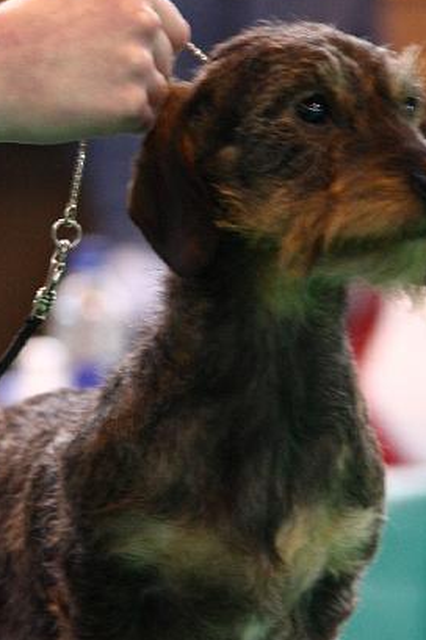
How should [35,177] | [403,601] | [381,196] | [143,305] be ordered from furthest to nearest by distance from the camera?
[35,177] → [403,601] → [143,305] → [381,196]

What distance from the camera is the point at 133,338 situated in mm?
2750

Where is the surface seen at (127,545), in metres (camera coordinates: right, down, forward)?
(-0.06, 0.15, 2.49)

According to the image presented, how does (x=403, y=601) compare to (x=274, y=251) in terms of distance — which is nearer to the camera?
(x=274, y=251)

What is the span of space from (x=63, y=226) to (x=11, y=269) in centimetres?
1434

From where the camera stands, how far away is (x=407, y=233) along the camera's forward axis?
94.8 inches

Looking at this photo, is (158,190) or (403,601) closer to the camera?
(158,190)

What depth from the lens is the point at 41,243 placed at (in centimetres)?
1695

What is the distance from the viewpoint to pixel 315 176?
2.49 metres

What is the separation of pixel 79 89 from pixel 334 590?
16.2 inches

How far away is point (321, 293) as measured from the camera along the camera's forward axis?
102 inches

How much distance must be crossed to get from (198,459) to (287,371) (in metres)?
0.11

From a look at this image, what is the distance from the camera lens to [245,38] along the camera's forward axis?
8.73 feet

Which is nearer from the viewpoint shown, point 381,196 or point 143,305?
point 381,196

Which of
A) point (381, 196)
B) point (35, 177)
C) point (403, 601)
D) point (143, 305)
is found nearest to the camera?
point (381, 196)

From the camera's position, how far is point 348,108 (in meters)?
2.52

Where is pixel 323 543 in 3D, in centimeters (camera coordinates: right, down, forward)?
(8, 15, 253)

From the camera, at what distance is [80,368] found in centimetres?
682

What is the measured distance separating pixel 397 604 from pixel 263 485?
2.92 meters

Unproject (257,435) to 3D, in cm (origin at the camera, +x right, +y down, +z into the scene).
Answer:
(3, 8, 250)

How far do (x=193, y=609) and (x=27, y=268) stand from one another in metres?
14.5

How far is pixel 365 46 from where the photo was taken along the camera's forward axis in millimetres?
2600

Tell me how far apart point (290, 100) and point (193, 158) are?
0.09 meters
